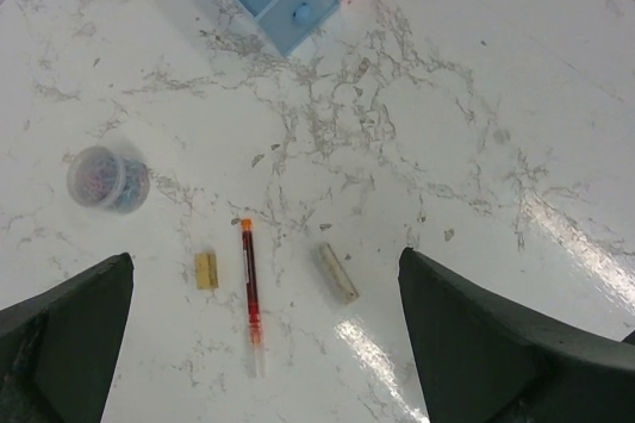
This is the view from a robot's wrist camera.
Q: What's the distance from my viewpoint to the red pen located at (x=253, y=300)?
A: 41.8 centimetres.
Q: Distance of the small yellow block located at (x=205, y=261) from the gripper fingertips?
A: 28.3 centimetres.
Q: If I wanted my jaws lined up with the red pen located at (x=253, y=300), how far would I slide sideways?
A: 1.2 centimetres left.
